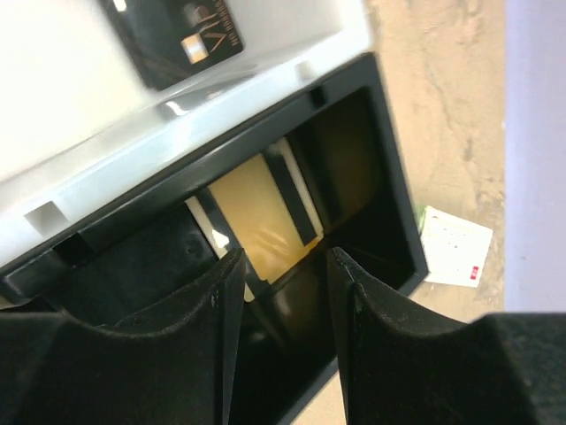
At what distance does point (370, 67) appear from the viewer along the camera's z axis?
13.2cm

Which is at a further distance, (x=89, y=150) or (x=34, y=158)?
(x=34, y=158)

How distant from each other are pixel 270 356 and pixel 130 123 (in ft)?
0.411

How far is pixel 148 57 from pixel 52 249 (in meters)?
0.105

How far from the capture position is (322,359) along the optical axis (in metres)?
0.160

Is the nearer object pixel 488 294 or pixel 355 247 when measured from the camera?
pixel 355 247

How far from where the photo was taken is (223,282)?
0.101 metres

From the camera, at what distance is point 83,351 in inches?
1.50

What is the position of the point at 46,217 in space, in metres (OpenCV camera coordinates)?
(-0.060, 0.000, 0.084)

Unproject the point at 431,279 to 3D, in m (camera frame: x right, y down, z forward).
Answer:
(0.112, 0.049, 0.273)

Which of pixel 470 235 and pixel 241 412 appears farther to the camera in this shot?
pixel 470 235

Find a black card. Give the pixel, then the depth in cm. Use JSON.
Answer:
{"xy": [181, 36], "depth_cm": 16.0}

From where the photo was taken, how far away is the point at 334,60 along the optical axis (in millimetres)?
123

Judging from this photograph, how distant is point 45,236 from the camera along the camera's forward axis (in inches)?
3.34

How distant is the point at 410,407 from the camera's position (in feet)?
0.184

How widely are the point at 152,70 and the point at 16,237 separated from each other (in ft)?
0.339

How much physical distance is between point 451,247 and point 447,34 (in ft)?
0.564

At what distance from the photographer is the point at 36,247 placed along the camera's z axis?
8.4 centimetres
